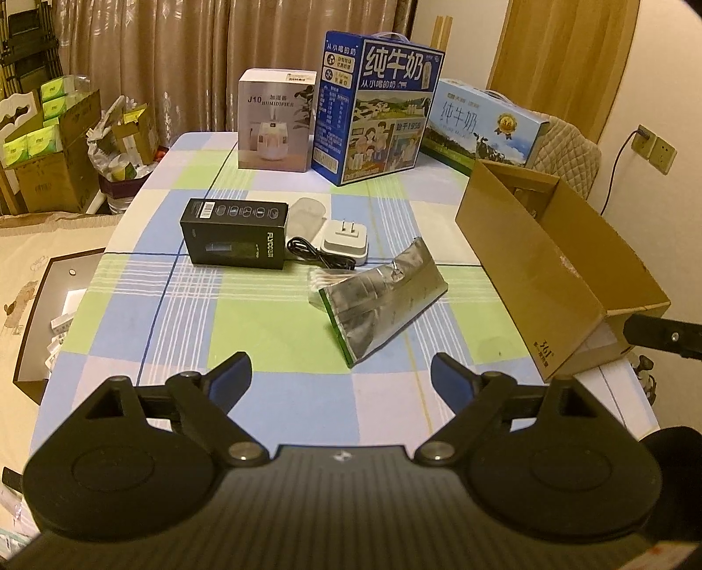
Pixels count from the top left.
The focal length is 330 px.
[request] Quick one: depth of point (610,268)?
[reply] 16.3 in
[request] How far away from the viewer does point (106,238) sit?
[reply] 30.7 in
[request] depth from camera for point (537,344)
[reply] 14.0 in
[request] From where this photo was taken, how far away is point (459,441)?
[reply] 2.4 in
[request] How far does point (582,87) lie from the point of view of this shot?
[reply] 26.3 in
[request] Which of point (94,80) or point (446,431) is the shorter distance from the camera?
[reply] Point (446,431)
